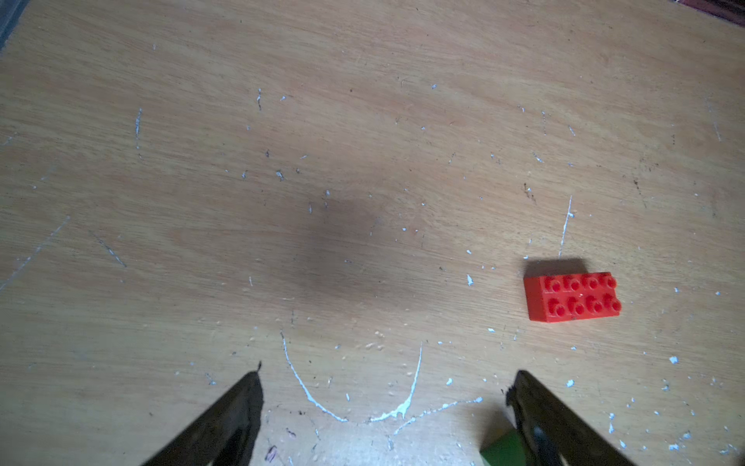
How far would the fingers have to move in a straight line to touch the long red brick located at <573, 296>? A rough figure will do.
0.18 meters

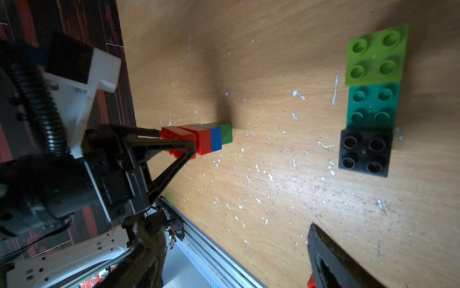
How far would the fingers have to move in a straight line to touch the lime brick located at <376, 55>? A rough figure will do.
0.14 meters

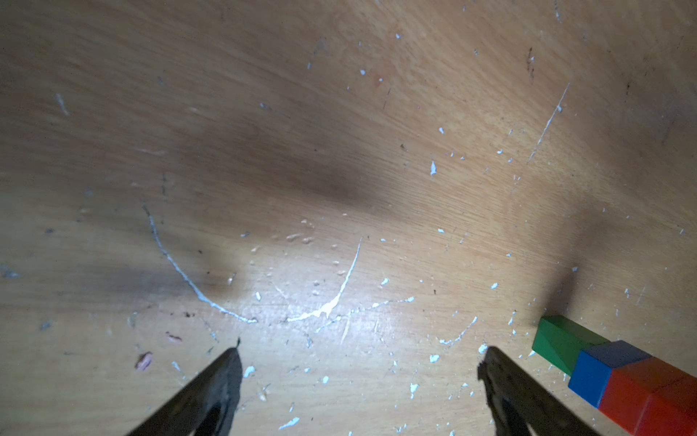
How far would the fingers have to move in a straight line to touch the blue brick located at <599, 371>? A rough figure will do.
0.20 meters

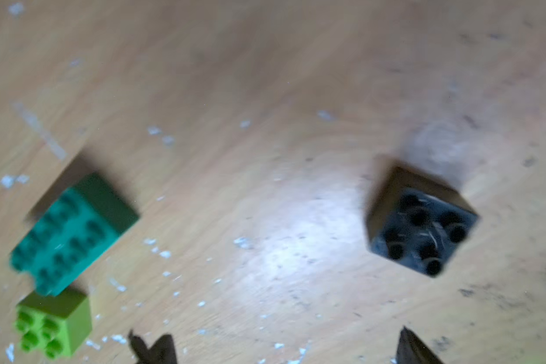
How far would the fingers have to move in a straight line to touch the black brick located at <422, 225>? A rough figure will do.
0.07 meters

